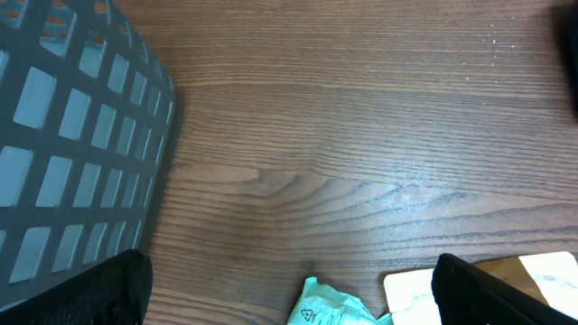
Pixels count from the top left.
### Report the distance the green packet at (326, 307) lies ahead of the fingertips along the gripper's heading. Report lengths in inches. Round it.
3

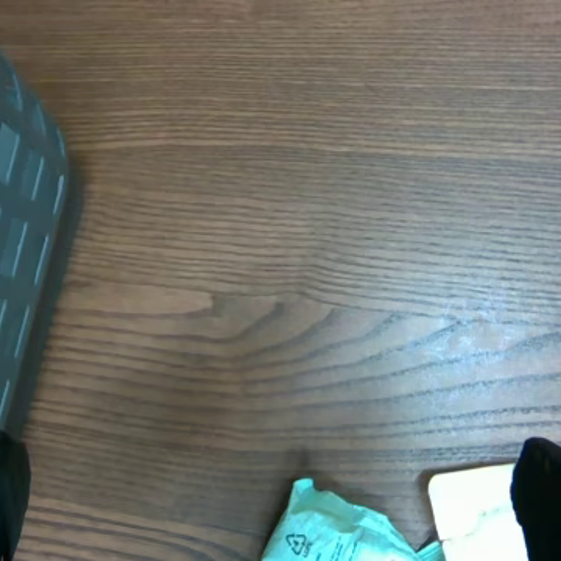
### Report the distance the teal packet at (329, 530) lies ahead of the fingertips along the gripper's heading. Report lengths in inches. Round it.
3

